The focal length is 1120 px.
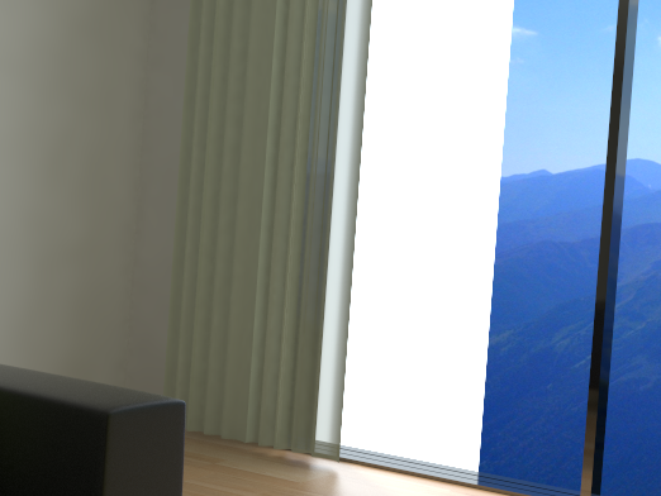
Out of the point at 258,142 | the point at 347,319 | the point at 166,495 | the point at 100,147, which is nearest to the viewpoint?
the point at 166,495

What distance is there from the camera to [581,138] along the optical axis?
10297mm

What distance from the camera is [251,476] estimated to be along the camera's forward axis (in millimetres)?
4520

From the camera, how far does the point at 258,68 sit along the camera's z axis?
198 inches

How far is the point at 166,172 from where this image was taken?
5503 millimetres

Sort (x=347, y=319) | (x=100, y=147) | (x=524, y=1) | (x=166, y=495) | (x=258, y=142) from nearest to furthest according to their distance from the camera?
(x=166, y=495)
(x=347, y=319)
(x=258, y=142)
(x=100, y=147)
(x=524, y=1)

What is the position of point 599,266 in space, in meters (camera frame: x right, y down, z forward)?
(1.04, 0.07, 4.26)

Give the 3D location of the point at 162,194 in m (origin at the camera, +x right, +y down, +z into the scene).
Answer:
(-0.80, -0.26, 5.52)

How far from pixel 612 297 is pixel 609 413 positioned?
631 cm

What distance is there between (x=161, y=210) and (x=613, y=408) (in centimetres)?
610

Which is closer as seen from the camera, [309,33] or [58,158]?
[309,33]

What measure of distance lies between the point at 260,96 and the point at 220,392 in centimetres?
134

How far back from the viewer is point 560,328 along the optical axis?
1036 centimetres

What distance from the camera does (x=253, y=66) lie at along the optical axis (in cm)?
503

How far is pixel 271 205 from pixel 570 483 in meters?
6.39

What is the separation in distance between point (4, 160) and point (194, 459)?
1516 millimetres

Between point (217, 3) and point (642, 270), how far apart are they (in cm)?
621

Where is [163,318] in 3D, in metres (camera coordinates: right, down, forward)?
(-0.79, 0.34, 5.50)

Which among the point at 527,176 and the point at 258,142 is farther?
the point at 527,176

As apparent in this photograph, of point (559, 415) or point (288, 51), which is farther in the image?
point (559, 415)

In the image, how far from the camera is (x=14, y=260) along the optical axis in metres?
5.04

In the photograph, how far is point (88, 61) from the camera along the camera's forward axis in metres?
5.29

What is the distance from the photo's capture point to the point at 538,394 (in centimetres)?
1040
